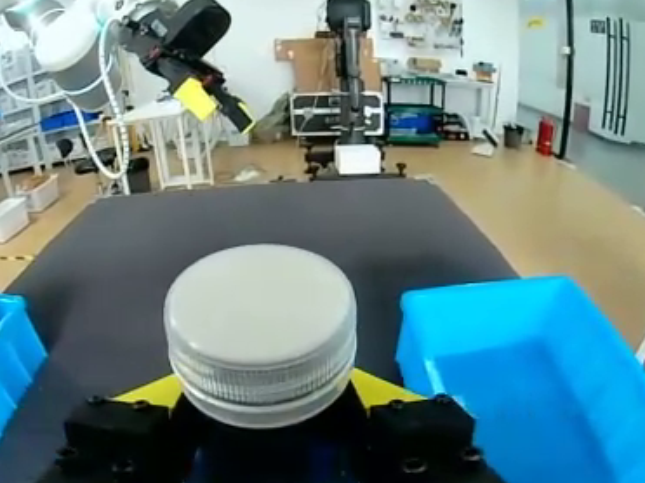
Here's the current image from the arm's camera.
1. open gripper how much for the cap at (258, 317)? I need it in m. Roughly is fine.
0.04
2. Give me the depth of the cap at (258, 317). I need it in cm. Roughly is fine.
8
